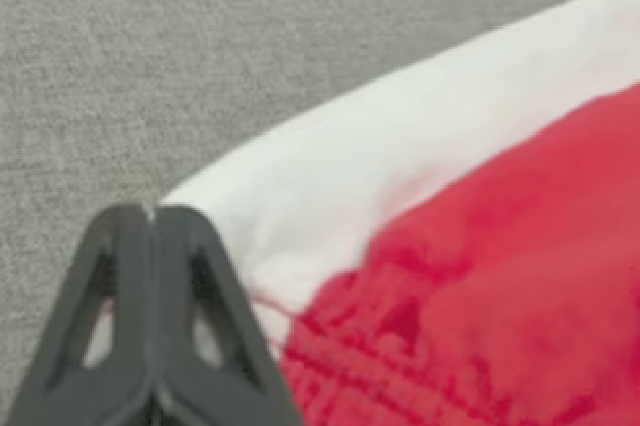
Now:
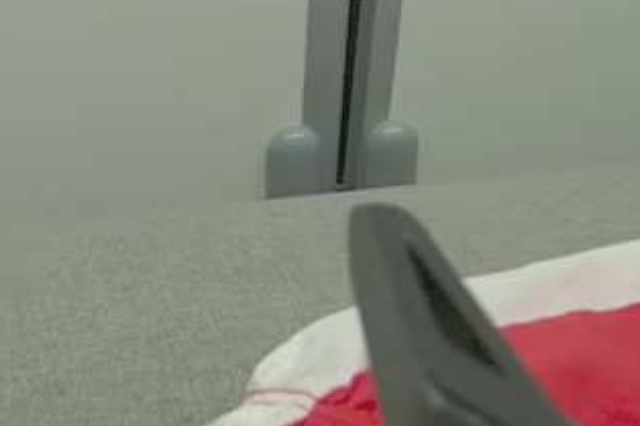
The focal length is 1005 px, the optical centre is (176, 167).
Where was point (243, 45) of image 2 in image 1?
out of view
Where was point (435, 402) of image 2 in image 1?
on the gripper
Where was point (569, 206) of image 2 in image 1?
out of view
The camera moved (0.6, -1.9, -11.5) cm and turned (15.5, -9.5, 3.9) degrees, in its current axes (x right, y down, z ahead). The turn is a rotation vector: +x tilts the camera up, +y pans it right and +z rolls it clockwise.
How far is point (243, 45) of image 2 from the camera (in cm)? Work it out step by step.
Same point in image 1: out of view, so can't triangulate
Estimated depth ≈ 68.6 cm
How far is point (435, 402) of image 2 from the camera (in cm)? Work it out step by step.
Same point in image 1: it moves with the camera, so can't triangulate
Estimated depth ≈ 8.1 cm
